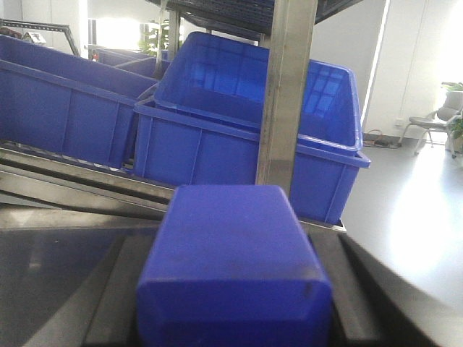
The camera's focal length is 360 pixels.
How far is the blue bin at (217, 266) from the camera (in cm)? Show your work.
Real size ≈ 3.7 cm
Edge pixels: (145, 266), (321, 266)
Apparent size = 321 - 145 = 176 px
Depth = focal length × real size / apparent size = 360 × 3.7 / 176 = 7.6 cm
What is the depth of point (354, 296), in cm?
8.5
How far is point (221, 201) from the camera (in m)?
0.110
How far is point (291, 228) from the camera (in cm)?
9.1
